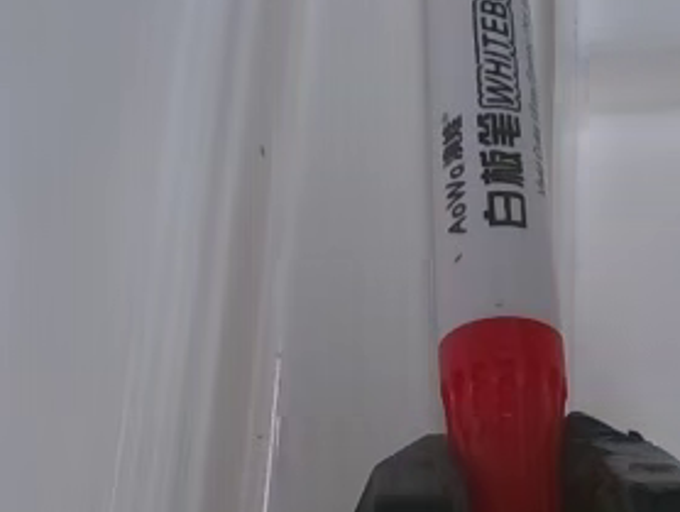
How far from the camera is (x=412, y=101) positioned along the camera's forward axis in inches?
5.84

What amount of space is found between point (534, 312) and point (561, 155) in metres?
0.039

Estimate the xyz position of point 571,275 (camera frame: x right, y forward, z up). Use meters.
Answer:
(0.031, 0.130, -0.003)

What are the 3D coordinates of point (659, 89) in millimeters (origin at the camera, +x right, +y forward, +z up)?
(45, 136, 23)

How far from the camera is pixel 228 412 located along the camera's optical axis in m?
0.137

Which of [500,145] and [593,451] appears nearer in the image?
[593,451]

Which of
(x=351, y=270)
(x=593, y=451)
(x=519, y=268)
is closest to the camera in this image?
(x=593, y=451)

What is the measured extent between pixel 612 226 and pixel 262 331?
5.2cm

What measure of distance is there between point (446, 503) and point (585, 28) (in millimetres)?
89

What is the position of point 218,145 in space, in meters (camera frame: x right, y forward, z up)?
(-0.018, 0.151, 0.016)

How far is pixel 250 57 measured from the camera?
0.514 ft

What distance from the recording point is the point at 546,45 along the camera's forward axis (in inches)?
5.65

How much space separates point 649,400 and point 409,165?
4.9 centimetres

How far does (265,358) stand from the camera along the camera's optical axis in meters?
0.141

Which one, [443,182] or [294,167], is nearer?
[443,182]

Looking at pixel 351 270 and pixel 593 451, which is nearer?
pixel 593 451

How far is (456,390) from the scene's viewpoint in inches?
3.88

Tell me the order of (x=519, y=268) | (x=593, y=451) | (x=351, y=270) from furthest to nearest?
(x=351, y=270)
(x=519, y=268)
(x=593, y=451)

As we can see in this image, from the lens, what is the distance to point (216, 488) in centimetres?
13.4

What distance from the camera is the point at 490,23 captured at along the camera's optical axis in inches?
5.06

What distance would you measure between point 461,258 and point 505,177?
12mm

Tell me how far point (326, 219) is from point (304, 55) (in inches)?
1.12

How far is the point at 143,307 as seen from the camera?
14.5cm
